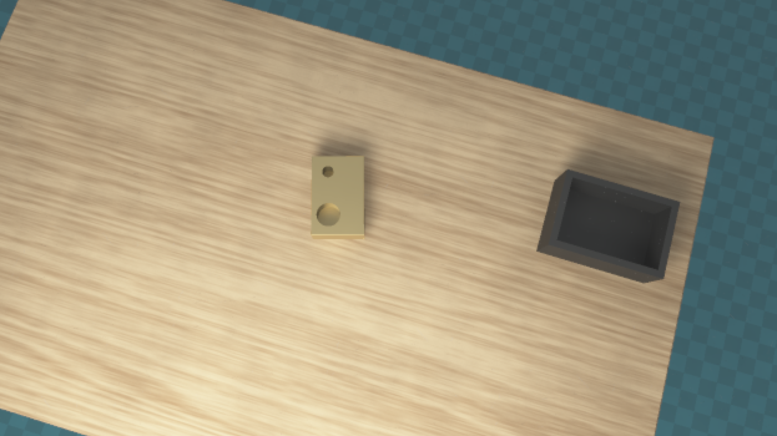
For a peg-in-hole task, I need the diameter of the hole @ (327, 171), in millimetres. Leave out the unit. 12
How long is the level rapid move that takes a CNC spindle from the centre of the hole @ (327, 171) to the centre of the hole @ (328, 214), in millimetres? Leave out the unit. 47
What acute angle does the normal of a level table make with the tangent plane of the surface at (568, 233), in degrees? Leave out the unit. 90
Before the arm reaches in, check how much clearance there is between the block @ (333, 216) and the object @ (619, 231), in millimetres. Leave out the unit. 186
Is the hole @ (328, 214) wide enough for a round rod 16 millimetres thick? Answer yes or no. yes
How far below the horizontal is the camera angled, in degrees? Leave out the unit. 78
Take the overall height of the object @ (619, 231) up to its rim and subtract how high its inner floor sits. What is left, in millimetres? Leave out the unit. 37
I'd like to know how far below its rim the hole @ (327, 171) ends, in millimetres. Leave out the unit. 16
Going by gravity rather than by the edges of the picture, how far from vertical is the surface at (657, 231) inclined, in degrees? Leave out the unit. 0
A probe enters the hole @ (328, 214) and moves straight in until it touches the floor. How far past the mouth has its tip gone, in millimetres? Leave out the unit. 18
